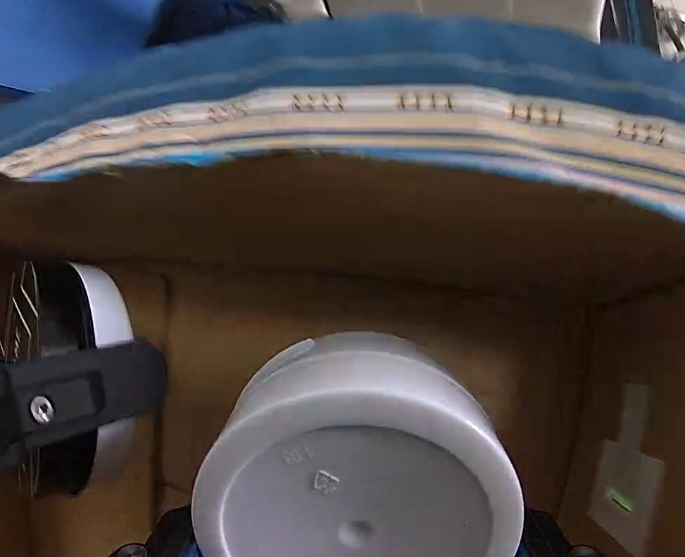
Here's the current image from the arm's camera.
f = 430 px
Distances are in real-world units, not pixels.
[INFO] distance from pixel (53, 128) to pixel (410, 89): 0.245 meters
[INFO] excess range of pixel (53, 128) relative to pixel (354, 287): 0.079 meters
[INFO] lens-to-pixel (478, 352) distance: 0.152 meters
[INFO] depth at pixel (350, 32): 0.197 meters
